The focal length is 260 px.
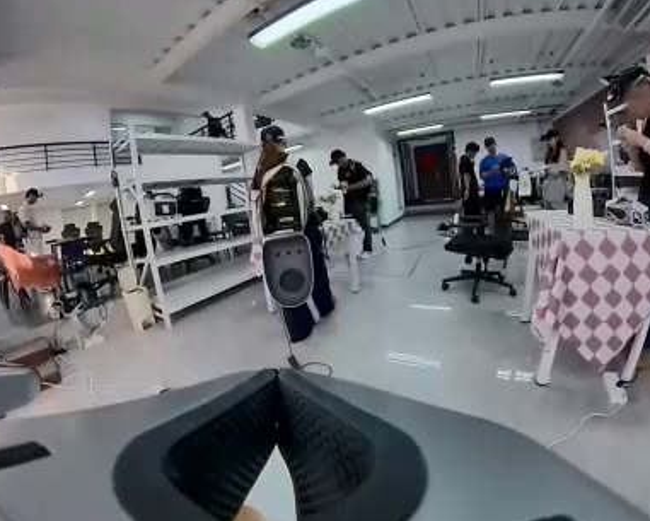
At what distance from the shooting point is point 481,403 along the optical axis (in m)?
1.09

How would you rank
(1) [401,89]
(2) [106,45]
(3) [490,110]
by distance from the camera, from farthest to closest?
(3) [490,110] > (1) [401,89] > (2) [106,45]

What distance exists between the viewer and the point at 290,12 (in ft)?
4.97

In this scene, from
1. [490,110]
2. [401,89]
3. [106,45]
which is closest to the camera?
[106,45]

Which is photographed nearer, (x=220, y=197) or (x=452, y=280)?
(x=452, y=280)

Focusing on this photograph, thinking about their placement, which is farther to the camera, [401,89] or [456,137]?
[456,137]

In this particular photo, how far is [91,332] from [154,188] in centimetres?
165.0

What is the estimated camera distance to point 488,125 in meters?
5.12

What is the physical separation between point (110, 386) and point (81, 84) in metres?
3.20

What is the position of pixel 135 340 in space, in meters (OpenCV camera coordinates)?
(-1.662, 0.748, 1.873)

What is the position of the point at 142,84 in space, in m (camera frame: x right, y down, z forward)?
(-2.067, -2.085, 2.162)

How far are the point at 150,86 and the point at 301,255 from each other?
2.86 metres

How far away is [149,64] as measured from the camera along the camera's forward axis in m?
2.07

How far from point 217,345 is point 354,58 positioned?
380.7cm

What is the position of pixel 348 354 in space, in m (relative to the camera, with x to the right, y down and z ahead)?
(0.163, 0.604, 1.633)

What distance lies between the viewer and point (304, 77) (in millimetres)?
3357

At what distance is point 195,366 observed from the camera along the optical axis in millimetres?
1557

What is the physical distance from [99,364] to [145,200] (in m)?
1.51

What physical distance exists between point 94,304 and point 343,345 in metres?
2.43

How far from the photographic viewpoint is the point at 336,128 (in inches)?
219.01

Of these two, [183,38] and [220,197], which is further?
[220,197]

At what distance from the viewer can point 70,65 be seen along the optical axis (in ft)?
4.87

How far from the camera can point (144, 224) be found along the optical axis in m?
1.90
